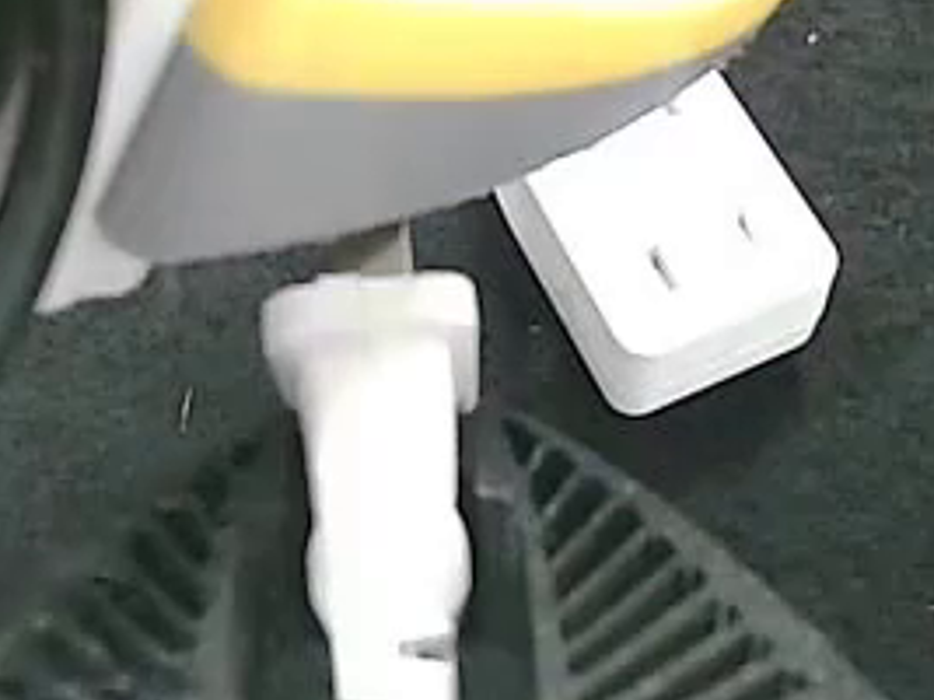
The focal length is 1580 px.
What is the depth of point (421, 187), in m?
0.11
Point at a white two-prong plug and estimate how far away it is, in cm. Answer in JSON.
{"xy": [687, 267], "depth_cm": 18.7}
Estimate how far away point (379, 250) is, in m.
0.12
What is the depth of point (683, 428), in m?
0.20
